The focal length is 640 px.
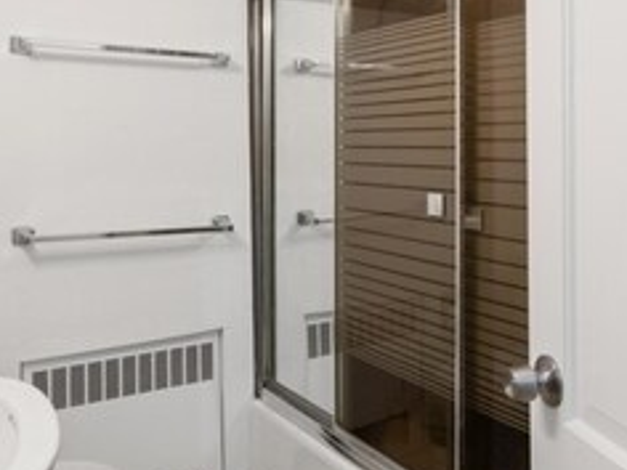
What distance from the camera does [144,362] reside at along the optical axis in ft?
7.14

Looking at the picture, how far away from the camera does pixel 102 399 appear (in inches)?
83.2

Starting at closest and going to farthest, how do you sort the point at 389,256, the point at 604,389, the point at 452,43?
1. the point at 604,389
2. the point at 452,43
3. the point at 389,256

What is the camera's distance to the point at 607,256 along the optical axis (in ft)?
2.40

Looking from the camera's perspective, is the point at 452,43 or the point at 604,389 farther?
the point at 452,43

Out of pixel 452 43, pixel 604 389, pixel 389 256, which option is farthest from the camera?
pixel 389 256

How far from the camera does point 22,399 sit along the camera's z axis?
1058 millimetres

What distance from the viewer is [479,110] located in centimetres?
148

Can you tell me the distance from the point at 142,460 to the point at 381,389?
0.85 meters

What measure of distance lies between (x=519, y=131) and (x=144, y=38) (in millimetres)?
1275

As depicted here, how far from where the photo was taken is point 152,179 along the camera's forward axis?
6.93 ft

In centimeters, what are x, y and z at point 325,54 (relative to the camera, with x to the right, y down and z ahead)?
(5, -60, 205)

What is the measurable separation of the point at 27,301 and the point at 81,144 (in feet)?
1.62

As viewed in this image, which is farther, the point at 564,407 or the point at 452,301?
the point at 452,301

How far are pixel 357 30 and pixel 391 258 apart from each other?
27.4 inches

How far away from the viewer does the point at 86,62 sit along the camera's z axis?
77.5 inches

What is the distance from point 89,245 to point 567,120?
5.34ft

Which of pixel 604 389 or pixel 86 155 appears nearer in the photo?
pixel 604 389

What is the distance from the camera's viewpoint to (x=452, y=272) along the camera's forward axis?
1.59 m

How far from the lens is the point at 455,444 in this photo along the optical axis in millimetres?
1571

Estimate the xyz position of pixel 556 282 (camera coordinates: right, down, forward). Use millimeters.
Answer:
(318, 57, 824)

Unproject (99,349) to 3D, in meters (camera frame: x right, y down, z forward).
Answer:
(-0.66, 0.34, 2.09)

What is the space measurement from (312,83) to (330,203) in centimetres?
41
